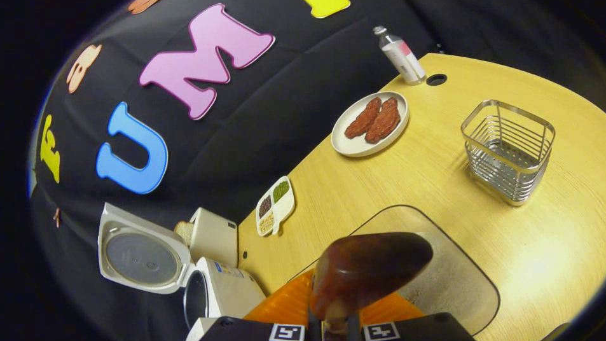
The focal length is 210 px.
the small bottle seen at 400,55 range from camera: 13.8 inches
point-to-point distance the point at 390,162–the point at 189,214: 28.5 inches
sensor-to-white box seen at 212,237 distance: 21.1 inches
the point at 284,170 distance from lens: 28.8 inches
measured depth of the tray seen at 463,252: 6.6 inches
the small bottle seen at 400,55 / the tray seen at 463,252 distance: 17.7 inches
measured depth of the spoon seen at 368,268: 2.1 inches
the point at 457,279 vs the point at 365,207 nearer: the point at 457,279
